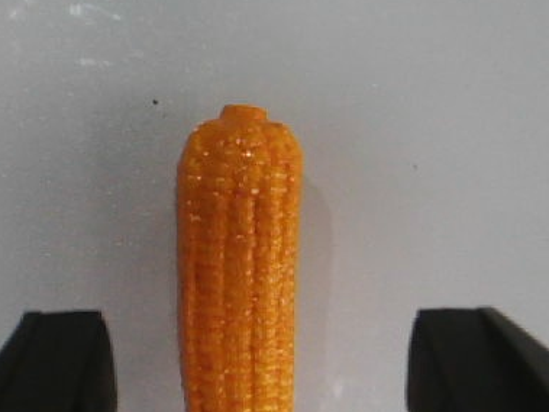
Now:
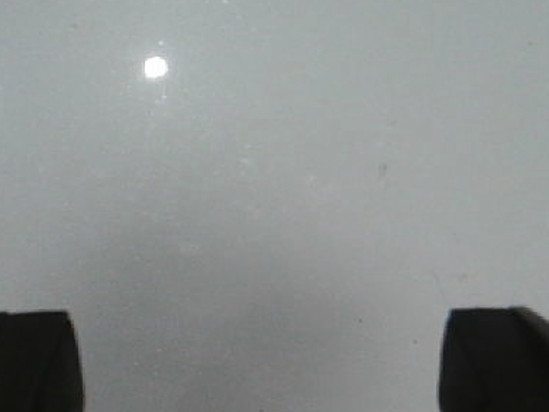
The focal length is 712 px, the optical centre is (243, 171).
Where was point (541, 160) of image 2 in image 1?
hidden
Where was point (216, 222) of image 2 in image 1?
out of view
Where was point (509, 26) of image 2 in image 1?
[384, 141]
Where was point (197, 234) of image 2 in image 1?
out of view
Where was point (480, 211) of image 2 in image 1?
[364, 406]
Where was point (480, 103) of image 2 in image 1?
[355, 258]
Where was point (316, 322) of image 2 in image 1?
out of view
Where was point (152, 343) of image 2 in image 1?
out of view
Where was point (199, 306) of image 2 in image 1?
out of view
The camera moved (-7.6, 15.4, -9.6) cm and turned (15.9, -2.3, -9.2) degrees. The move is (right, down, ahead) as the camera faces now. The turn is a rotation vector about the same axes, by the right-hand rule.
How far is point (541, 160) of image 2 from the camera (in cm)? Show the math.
Same point in image 1: hidden, so can't triangulate
Depth by eye ≈ 34.9 cm
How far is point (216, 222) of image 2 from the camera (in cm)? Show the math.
Same point in image 1: out of view, so can't triangulate
Depth by eye ≈ 34.2 cm
